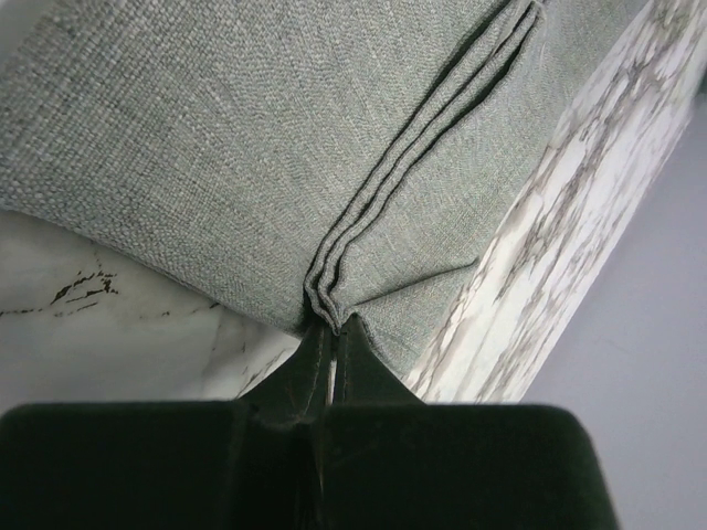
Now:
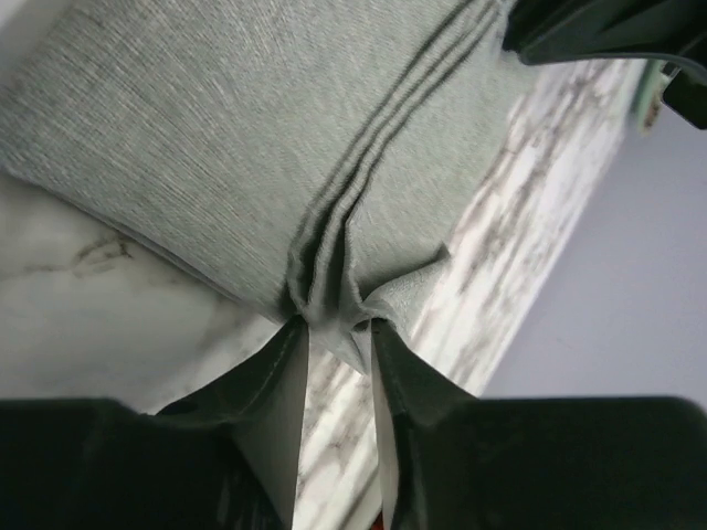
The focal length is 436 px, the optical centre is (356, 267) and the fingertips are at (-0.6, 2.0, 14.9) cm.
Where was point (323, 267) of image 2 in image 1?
[323, 291]
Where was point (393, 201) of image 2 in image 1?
[417, 224]
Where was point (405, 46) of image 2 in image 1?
[435, 40]
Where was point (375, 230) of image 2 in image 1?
[395, 255]
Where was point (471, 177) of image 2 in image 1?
[512, 191]
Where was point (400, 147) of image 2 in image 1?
[426, 171]
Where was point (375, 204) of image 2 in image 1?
[394, 230]
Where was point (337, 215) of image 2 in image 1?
[343, 243]
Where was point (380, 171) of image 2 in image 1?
[399, 198]
